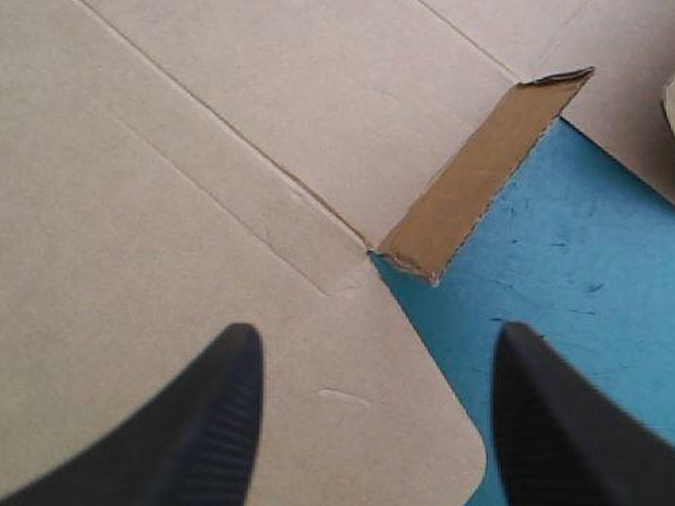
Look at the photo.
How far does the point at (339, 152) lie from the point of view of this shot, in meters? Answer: 0.306 m.
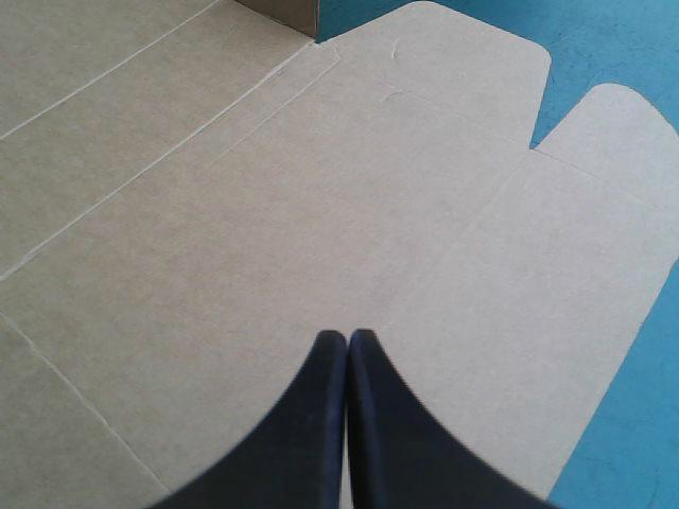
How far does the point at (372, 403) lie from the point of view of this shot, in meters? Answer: 0.086 m.
